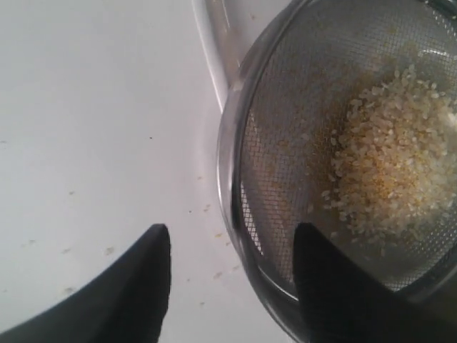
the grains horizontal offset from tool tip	Right 0.093 meters
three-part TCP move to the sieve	Left 0.001 meters; up 0.009 meters; forward 0.086 meters
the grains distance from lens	0.201 meters
